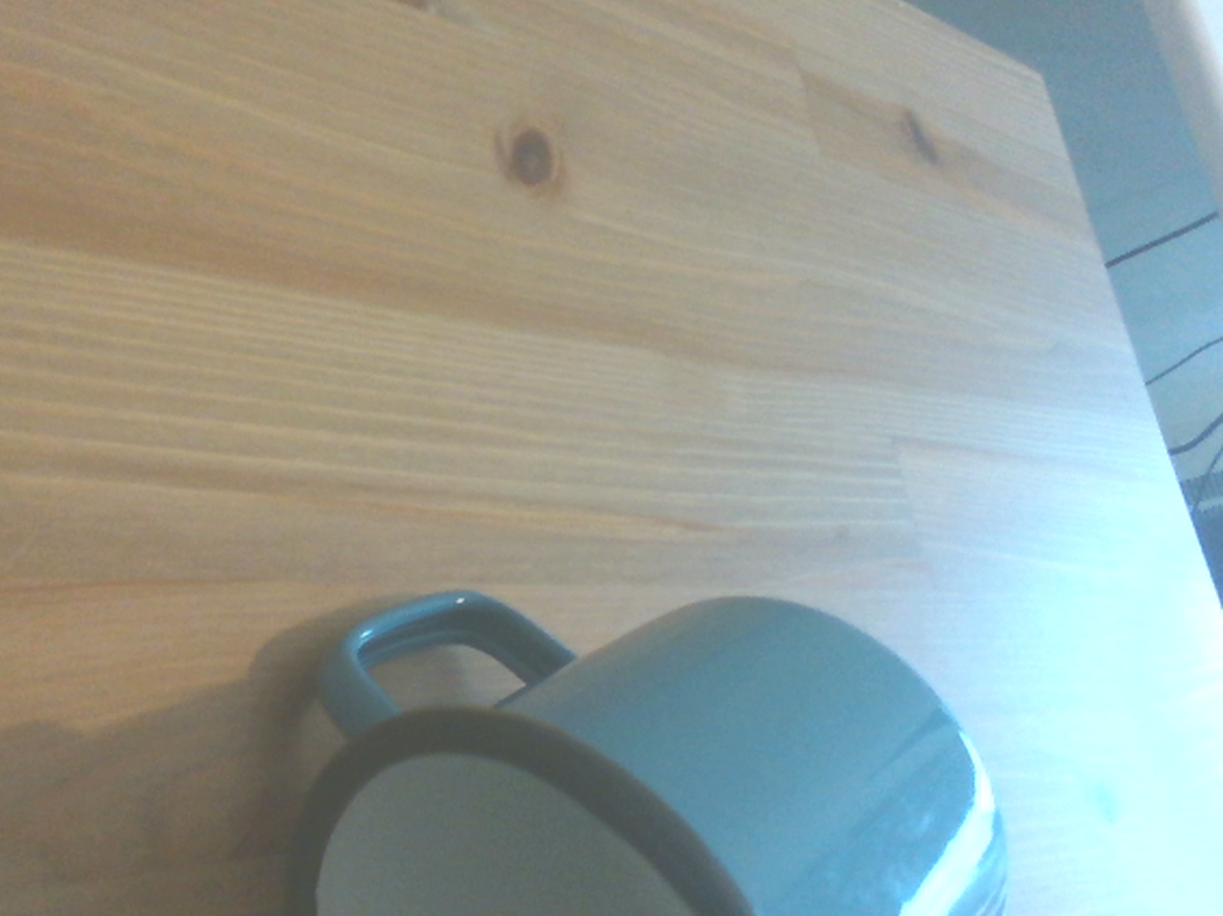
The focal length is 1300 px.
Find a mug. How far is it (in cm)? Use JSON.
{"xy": [727, 817], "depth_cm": 16.3}
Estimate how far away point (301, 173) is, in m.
0.266
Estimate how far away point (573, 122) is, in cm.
33.1
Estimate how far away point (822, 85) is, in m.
0.422
